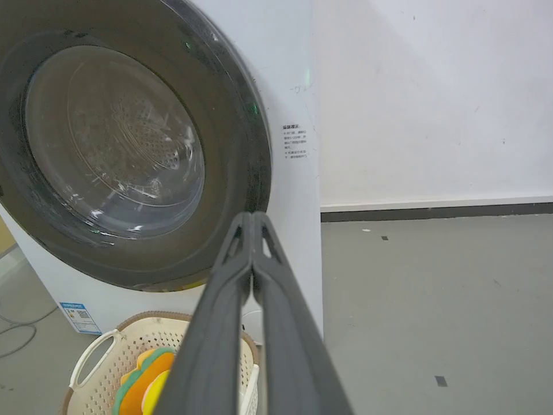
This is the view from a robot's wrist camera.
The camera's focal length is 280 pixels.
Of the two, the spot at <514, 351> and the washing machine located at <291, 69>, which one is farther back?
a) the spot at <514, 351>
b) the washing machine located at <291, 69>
a
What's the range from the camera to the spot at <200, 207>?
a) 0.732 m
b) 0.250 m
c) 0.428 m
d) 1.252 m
c
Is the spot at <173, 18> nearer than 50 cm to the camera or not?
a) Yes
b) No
a
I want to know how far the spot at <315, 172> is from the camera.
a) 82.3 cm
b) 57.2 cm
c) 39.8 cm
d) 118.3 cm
c
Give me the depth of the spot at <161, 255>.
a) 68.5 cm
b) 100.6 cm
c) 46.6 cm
c
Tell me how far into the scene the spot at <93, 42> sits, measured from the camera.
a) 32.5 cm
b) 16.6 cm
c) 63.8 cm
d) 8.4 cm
a
